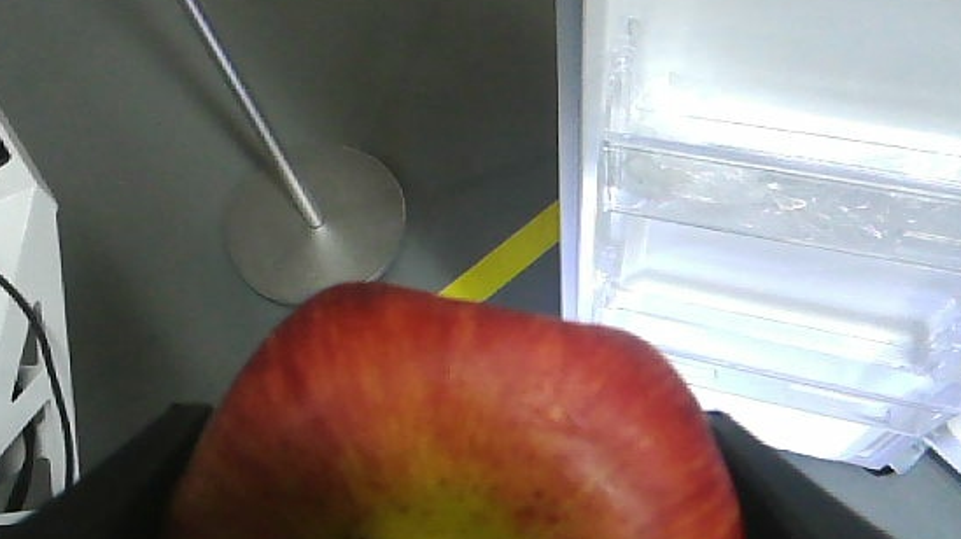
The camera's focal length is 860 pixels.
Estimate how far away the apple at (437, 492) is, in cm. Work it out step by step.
Real span ≈ 6.0 cm
Endpoints: (177, 492), (734, 492)
Apparent span = 734 − 177 = 557 px
Depth = focal length × real span / apparent span = 860 × 6.0 / 557 = 9.3 cm
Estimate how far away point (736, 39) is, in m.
0.463
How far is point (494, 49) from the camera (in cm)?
146.5
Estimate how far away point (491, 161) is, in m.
1.354
